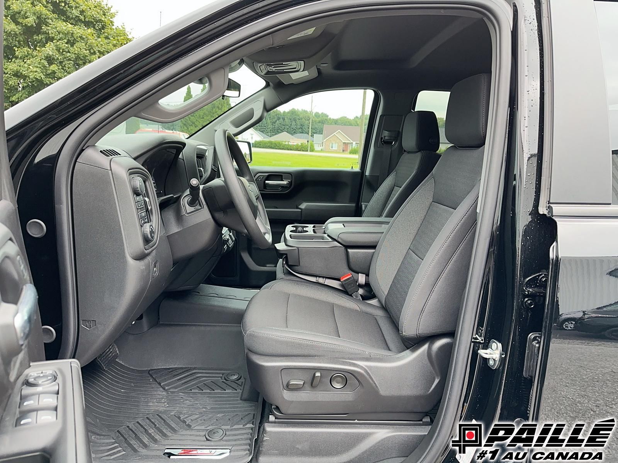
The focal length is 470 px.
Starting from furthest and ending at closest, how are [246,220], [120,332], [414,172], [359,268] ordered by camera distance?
[414,172]
[359,268]
[246,220]
[120,332]

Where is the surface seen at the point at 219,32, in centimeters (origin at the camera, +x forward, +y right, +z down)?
(117, -22, -49)

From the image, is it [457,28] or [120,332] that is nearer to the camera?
[120,332]

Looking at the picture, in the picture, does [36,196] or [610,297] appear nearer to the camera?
[610,297]

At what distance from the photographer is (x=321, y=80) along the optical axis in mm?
3096

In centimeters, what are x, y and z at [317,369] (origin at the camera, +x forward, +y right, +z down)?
(135, 2, 40)

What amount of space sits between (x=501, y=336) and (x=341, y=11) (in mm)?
874

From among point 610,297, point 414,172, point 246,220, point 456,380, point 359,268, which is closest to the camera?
point 610,297

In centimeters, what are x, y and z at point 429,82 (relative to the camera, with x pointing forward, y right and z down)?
(323, 83, -102)

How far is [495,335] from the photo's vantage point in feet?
3.46

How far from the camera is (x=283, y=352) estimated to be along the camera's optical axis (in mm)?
1358

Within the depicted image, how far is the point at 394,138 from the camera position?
3395 millimetres

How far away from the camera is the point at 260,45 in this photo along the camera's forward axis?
127 cm

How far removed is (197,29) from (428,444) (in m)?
1.19

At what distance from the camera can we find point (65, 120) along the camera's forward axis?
3.81 feet

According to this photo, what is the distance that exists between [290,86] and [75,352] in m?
2.18

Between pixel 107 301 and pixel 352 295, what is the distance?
1.12 meters

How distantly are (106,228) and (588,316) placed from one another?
119cm

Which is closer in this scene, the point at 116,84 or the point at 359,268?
the point at 116,84

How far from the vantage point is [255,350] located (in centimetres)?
138

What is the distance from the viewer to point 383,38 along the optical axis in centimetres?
267

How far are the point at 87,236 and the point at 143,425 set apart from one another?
68 centimetres

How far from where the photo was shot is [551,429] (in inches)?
40.5
